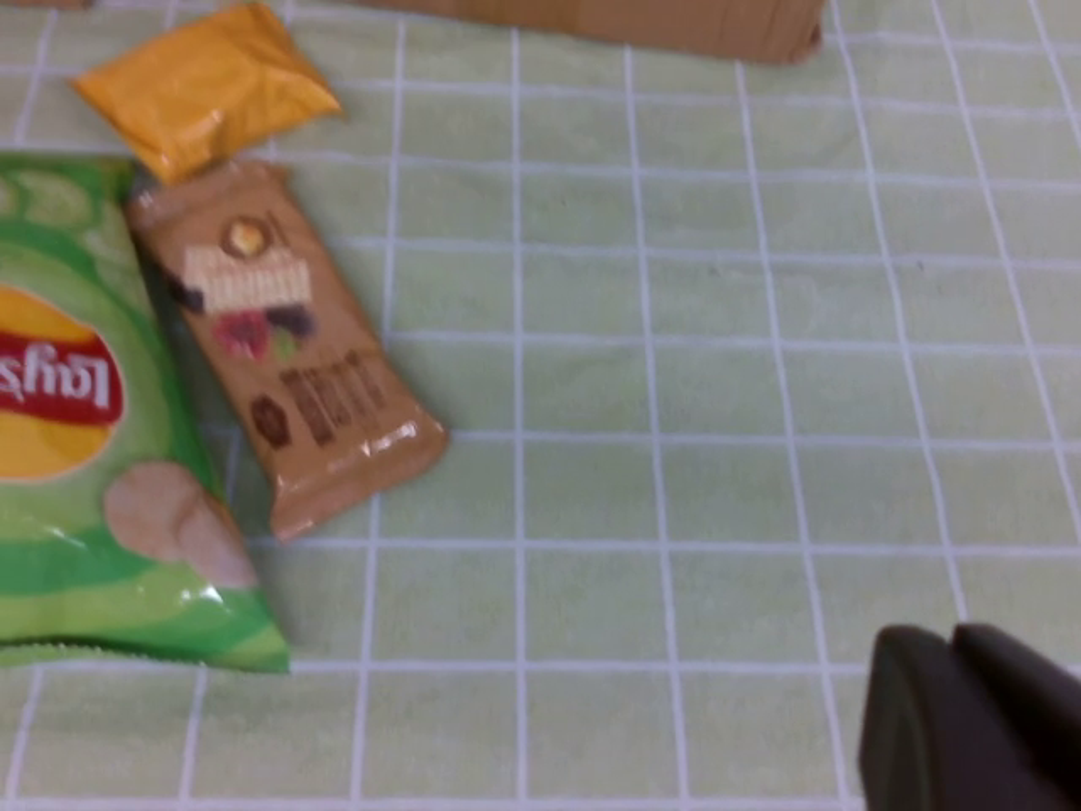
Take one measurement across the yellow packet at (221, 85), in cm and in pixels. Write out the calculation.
Real size ≈ 7.7 cm
Edges: (117, 131), (300, 52)
Size in pixels = √((300 - 117)² + (131 - 52)²) = 199 px
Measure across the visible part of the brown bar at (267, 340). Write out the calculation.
Real size ≈ 5.3 cm
Edges: (212, 366), (356, 299)
Size in pixels = √((356 - 212)² + (366 - 299)²) = 159 px
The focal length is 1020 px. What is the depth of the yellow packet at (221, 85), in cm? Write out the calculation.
Depth = focal length · real size / size in pixels = 1020 · 7.7 / 199 = 39.5 cm
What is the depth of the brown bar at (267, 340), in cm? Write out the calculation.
Depth = focal length · real size / size in pixels = 1020 · 5.3 / 159 = 34.0 cm
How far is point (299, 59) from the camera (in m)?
0.403
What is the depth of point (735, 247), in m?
0.399
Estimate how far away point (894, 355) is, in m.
0.382
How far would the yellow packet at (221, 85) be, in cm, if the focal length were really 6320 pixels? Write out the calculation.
Depth = focal length · real size / size in pixels = 6320 · 7.7 / 199 = 244.5 cm
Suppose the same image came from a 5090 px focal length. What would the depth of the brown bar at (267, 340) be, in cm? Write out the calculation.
Depth = focal length · real size / size in pixels = 5090 · 5.3 / 159 = 169.7 cm
